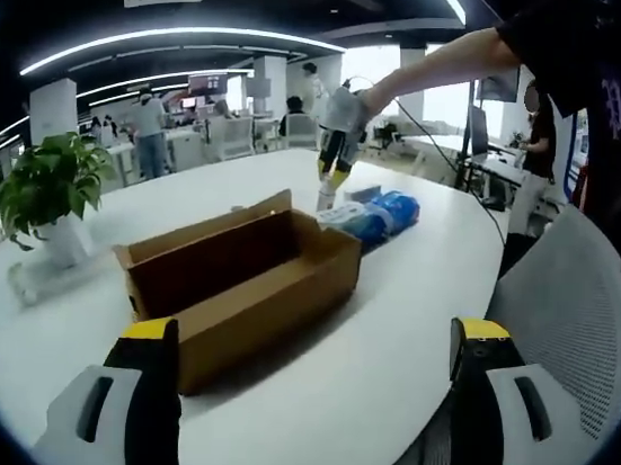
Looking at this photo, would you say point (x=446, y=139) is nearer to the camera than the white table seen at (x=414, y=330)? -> no
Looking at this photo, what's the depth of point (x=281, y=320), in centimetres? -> approx. 25.6 centimetres
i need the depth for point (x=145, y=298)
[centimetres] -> approx. 27.0 centimetres
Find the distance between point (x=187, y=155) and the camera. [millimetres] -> approx. 2761 millimetres
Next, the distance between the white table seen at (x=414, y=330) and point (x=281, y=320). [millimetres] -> approx. 181 millimetres
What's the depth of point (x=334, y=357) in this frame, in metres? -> approx. 0.260 metres
